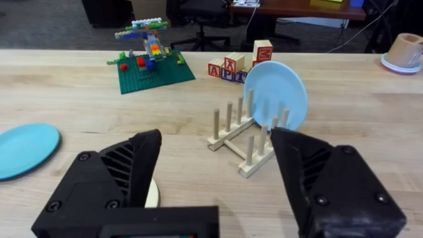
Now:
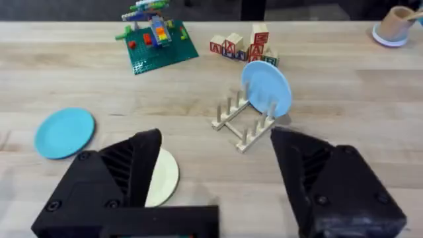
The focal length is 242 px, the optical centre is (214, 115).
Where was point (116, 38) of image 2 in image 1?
[108, 62]
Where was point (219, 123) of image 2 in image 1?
[216, 140]
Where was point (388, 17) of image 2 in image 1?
[397, 43]
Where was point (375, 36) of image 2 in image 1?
[385, 63]
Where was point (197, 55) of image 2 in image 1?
[193, 78]
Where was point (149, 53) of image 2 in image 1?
[140, 74]
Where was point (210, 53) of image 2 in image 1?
[208, 77]
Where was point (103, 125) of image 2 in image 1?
[70, 143]
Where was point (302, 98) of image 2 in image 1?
[316, 118]
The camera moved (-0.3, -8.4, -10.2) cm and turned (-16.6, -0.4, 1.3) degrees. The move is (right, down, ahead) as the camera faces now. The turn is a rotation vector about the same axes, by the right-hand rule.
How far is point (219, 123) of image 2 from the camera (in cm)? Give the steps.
In image 1: (216, 140)
Lens distortion: small
Without the rotation = (216, 140) rotated by (16.6, 0.4, -1.3) degrees = (218, 69)
Parallax in y = 69 - 123 = -54 px
Pixels from centre = 69 - 115 = -46 px
Depth = (focal length × move down - pixels from centre × move ahead) / parallax = (242 × (-8.4) - (-46) × (-10.2)) / (-54) = (-2032.8 - 469.2) / (-54) = -2502 / (-54) = 46.3 cm
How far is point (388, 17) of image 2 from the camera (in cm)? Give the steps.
In image 1: (397, 43)
Lens distortion: small
Without the rotation = (397, 43) rotated by (16.6, 0.4, -1.3) degrees = (424, -49)
Parallax in y = -49 - 17 = -66 px
Pixels from centre = -49 - 115 = -164 px
Depth = (focal length × move down - pixels from centre × move ahead) / parallax = (242 × (-8.4) - (-164) × (-10.2)) / (-66) = (-2032.8 - 1672.8) / (-66) = -3705.6 / (-66) = 56.1 cm
